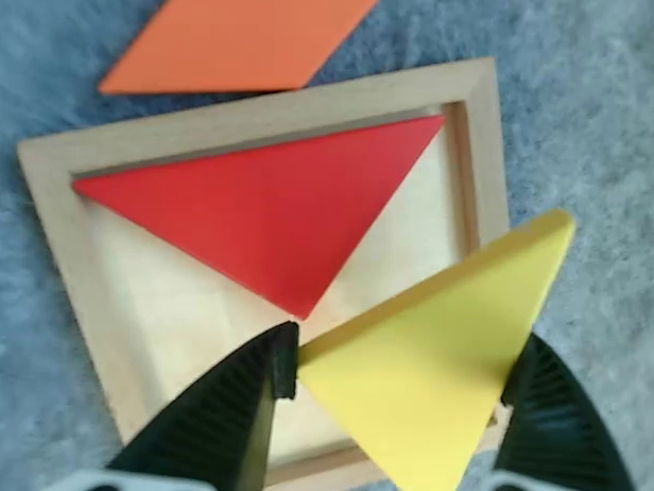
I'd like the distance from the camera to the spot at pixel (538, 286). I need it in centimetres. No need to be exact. 9 cm.
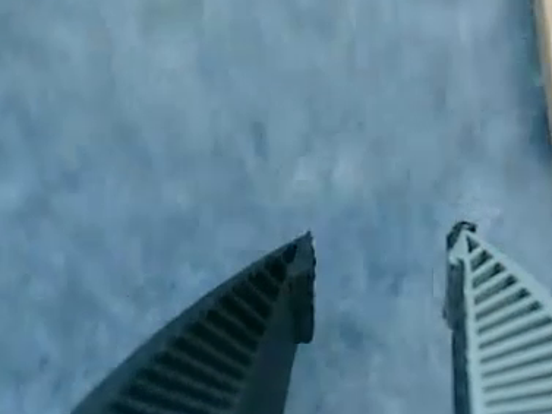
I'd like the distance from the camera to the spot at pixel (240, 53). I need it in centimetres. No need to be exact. 14 cm.
